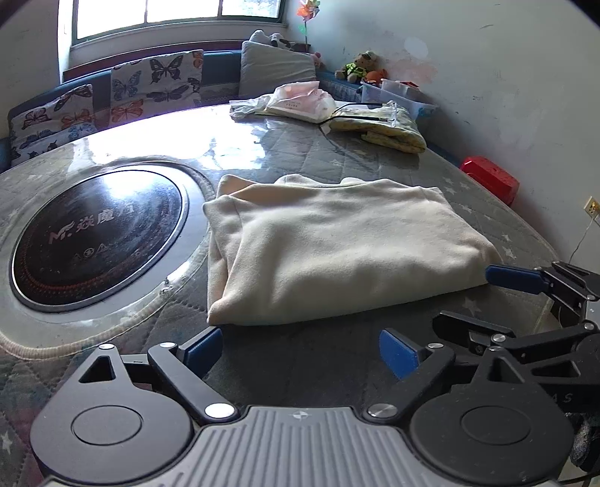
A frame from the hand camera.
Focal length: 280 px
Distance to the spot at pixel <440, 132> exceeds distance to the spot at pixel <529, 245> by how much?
1122mm

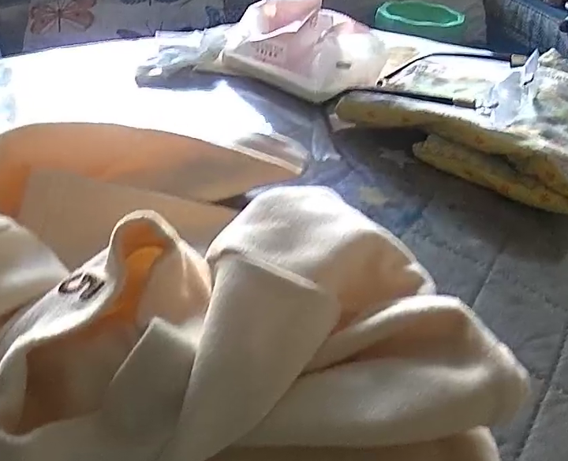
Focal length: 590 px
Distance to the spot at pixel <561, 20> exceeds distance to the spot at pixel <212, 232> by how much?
1223mm

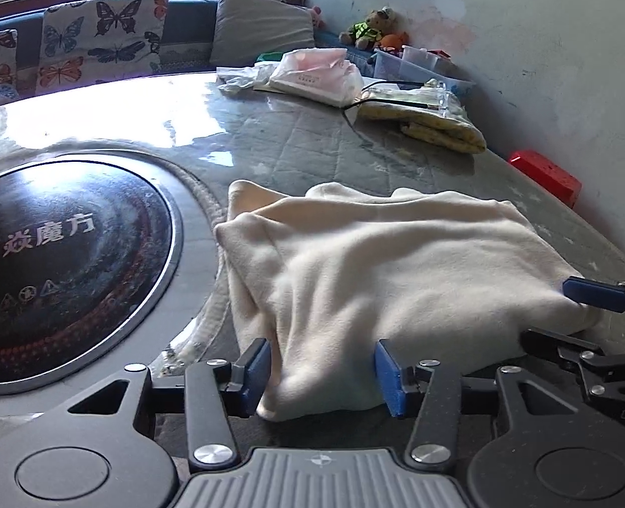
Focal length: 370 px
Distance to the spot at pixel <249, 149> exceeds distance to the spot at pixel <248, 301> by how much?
160mm

